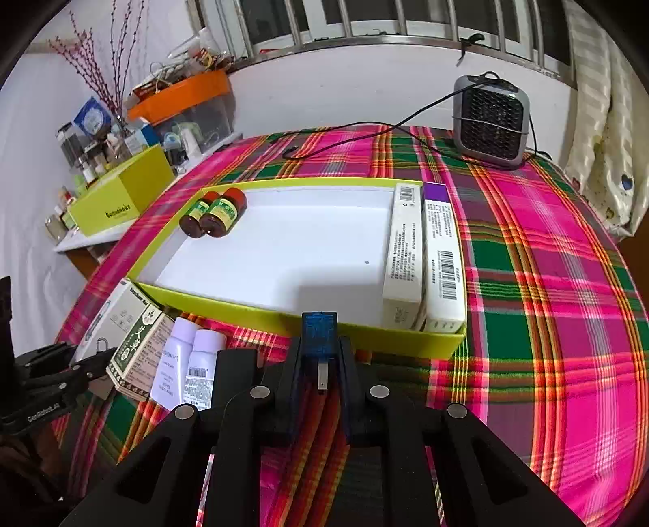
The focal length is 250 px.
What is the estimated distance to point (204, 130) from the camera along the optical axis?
530 millimetres

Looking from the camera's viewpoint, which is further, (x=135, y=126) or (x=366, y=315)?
(x=135, y=126)

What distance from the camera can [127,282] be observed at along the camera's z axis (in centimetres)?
17.2

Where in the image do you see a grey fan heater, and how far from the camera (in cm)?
(490, 121), 24.0 cm

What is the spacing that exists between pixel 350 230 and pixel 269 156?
11.11 inches

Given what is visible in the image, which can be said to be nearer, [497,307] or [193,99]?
[497,307]

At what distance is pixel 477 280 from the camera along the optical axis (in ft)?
0.54

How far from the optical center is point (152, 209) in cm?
36.5

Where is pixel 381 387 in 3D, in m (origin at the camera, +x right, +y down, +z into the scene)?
(0.020, 0.036, 0.077)

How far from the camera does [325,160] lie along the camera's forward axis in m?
0.34

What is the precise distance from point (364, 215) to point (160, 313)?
19.5 cm

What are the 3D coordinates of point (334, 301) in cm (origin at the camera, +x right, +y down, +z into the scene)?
(0.8, 1.6, 17.3)

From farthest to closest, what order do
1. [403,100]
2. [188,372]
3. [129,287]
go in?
[403,100]
[129,287]
[188,372]

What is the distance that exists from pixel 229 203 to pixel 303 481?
25.3 centimetres

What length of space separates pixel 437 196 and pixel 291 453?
0.676ft

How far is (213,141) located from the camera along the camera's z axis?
57.8 centimetres

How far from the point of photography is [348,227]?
0.22 metres

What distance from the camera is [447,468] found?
4.9 cm
